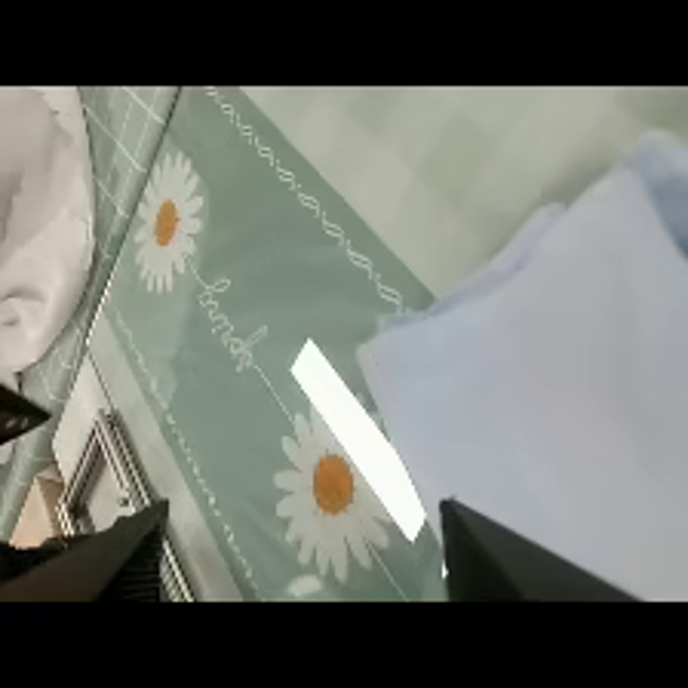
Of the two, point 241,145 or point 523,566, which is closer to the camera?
point 523,566

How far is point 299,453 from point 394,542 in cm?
10.2

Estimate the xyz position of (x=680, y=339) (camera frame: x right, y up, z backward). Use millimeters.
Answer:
(153, 17, -284)

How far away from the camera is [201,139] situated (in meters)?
0.602

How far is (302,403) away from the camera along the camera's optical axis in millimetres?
485

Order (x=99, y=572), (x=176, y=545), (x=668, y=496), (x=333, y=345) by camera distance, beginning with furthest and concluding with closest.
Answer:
(x=176, y=545) → (x=333, y=345) → (x=668, y=496) → (x=99, y=572)

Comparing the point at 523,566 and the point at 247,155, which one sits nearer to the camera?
the point at 523,566

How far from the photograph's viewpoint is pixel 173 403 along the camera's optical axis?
0.638m

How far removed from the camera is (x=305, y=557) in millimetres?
483

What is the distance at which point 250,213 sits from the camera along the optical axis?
1.770 feet

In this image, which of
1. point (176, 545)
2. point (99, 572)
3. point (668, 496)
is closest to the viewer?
point (99, 572)

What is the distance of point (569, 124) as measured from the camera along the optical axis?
12.92 inches

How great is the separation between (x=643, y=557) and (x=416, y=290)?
0.182 m

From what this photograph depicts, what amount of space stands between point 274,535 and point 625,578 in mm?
264

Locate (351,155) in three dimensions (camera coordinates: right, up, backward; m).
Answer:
(0.034, 0.144, -0.446)

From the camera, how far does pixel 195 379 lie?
0.607m

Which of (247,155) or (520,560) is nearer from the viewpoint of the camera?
(520,560)

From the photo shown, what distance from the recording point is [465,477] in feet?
1.198

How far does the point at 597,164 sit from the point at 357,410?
0.640 feet

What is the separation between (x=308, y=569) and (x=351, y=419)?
113 millimetres

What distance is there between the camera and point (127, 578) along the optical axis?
0.160 meters

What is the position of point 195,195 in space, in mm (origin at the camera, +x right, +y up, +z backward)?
(-90, 162, -610)
